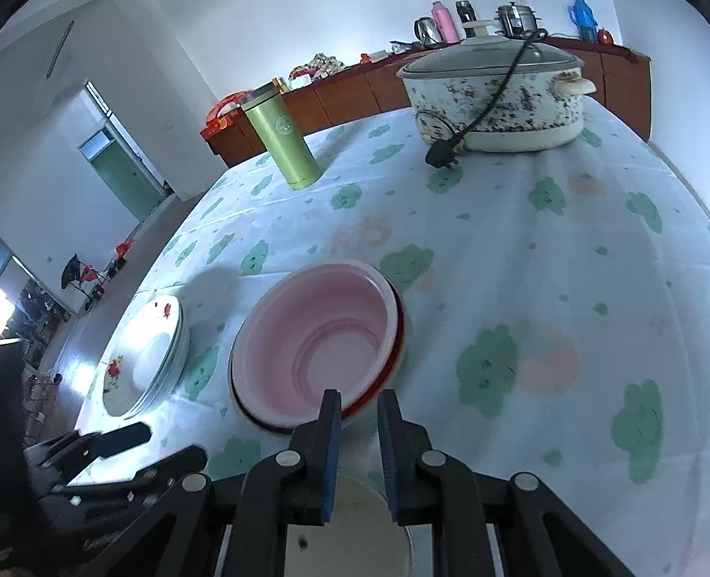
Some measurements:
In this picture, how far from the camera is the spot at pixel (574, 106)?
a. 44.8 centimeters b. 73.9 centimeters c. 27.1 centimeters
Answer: c.
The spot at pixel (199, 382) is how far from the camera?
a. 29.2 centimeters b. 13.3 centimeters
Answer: a.
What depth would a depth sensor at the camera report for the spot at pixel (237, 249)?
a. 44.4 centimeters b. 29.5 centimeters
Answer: a.
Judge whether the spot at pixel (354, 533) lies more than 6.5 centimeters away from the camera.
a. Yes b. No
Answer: a.
